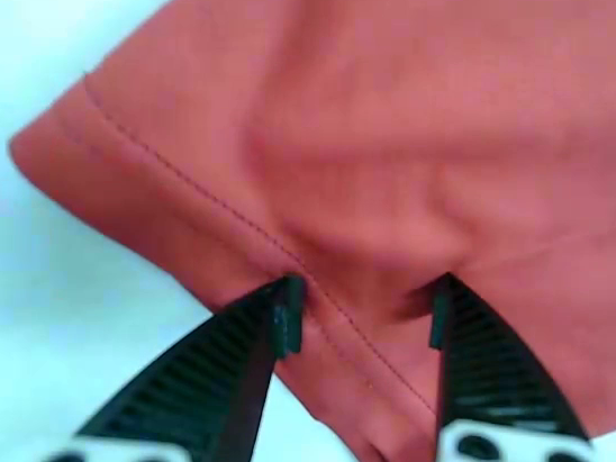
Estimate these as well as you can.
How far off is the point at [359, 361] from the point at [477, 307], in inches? The distance is about 1.9 inches.
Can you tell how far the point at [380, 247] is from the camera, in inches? Roughly 5.1 inches from the viewpoint.
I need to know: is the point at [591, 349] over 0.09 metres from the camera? Yes
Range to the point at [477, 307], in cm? It's 11.5 centimetres away.
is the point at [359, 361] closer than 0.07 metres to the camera No
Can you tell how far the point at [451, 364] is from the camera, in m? Close to 0.096 metres.
